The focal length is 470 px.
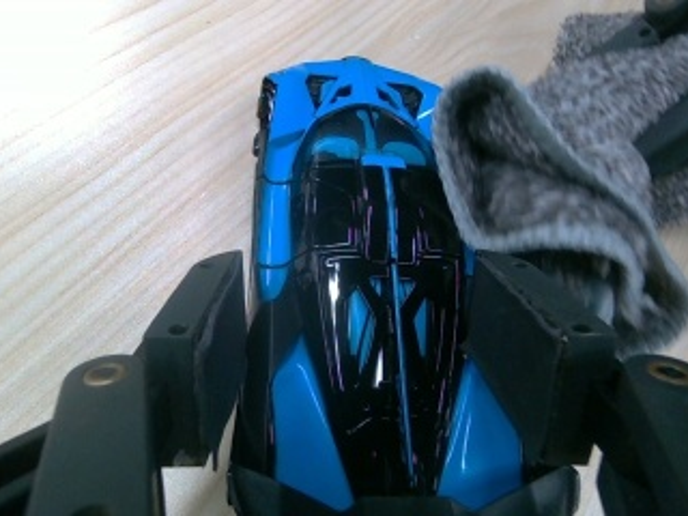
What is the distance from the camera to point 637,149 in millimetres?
133

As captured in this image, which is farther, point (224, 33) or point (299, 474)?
point (224, 33)

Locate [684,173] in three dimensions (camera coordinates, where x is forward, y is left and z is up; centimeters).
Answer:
(14.8, -10.3, 2.6)

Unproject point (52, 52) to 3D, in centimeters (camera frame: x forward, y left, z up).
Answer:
(16.4, 10.7, 7.6)

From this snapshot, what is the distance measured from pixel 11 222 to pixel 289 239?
93 millimetres

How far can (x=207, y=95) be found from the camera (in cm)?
16.7

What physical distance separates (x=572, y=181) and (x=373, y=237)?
53mm

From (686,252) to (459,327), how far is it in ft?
0.414

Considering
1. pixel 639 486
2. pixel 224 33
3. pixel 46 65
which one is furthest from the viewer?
pixel 224 33

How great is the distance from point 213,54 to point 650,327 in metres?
0.169

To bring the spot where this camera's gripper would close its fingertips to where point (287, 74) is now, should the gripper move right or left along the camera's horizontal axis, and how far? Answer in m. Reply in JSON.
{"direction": "left", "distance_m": 0.020}

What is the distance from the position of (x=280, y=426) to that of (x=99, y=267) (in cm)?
8.1

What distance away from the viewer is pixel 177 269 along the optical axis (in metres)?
0.135

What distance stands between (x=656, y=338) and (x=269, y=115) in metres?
0.113

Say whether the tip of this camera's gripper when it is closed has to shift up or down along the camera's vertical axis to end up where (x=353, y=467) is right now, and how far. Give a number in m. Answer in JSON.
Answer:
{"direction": "down", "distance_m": 0.029}

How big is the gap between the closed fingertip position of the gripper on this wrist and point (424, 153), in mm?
38

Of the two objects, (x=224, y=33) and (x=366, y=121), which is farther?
(x=224, y=33)

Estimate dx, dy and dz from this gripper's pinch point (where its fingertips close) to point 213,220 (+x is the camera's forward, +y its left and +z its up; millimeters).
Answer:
(31, 43, 19)

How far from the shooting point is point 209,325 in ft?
0.238

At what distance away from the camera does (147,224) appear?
140 millimetres

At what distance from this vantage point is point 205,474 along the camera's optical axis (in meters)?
0.102

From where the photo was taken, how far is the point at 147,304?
128mm

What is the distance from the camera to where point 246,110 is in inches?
6.59

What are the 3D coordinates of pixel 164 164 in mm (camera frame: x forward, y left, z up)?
(151, 60, 31)

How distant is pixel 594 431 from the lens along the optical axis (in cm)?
7.1

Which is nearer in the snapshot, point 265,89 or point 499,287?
point 499,287

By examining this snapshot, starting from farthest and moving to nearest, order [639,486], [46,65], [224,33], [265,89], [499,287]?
[224,33] > [46,65] > [265,89] > [499,287] > [639,486]
